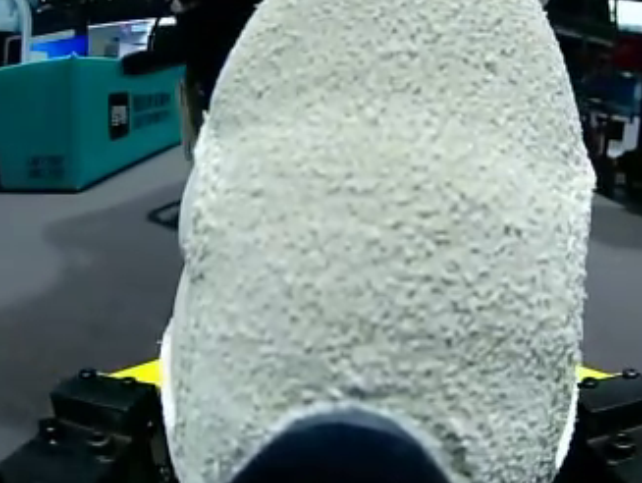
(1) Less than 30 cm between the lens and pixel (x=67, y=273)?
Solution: Yes
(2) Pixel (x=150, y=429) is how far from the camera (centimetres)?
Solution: Roughly 7.6 cm
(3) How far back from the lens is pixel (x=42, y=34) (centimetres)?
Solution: Roughly 398.3 cm
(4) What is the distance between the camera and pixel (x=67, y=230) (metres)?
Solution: Roughly 0.290 m
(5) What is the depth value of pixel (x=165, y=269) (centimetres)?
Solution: Roughly 23.7 cm
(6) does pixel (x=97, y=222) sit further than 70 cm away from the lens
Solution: No
